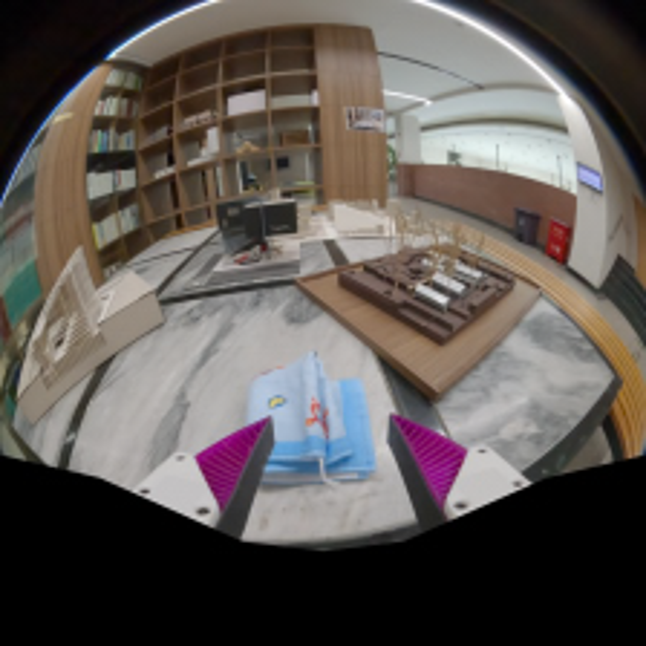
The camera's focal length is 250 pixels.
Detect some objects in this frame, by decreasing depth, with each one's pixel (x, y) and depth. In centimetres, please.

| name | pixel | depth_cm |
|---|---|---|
| brown architectural model | [436, 281] | 49.6 |
| wooden board | [434, 367] | 35.2 |
| blue folded cloth | [353, 399] | 30.1 |
| blue folded cloth | [310, 410] | 24.6 |

